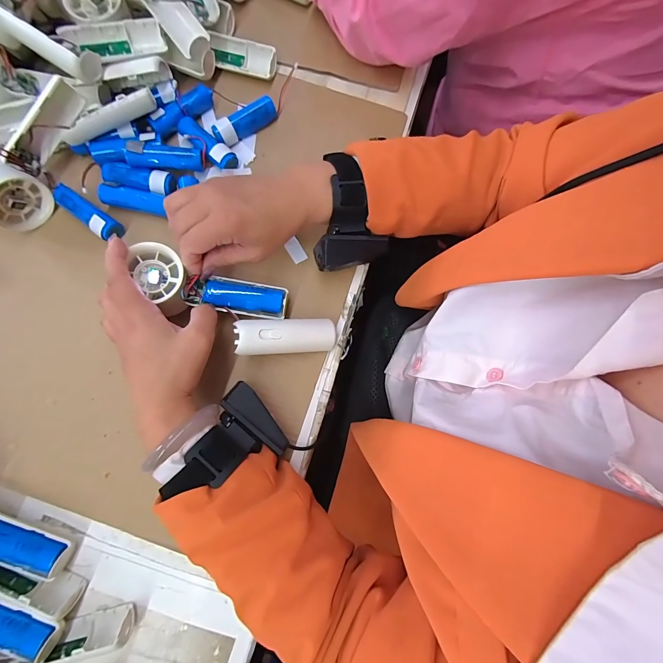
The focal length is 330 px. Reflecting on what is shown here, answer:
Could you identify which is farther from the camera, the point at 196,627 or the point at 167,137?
the point at 167,137

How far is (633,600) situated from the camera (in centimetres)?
11.7

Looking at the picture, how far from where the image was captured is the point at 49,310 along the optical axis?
32.8 cm

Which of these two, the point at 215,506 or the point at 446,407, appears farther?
the point at 446,407

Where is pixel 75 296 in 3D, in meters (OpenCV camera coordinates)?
(-0.263, -0.036, 0.330)

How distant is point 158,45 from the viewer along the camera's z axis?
347 millimetres

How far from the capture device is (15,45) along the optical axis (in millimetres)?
329

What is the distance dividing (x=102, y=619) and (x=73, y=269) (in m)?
0.325

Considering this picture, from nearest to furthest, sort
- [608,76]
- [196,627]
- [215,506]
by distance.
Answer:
1. [215,506]
2. [196,627]
3. [608,76]

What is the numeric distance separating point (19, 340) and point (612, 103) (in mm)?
638

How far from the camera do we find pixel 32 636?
0.254 meters

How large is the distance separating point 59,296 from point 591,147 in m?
0.478

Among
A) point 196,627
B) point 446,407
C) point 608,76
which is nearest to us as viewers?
point 446,407

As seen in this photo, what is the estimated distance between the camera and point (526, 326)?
237 millimetres

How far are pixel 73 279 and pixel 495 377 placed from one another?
40.4 centimetres

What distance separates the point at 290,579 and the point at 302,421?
12.6cm

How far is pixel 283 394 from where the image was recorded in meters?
0.324

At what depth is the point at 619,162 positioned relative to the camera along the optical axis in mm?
209

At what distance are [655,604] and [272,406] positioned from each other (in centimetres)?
26.6

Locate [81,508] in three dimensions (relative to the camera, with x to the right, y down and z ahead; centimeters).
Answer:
(-23.1, 16.4, 29.6)

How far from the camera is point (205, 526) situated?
0.224 m

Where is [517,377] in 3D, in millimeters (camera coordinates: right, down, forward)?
(127, 32, 229)
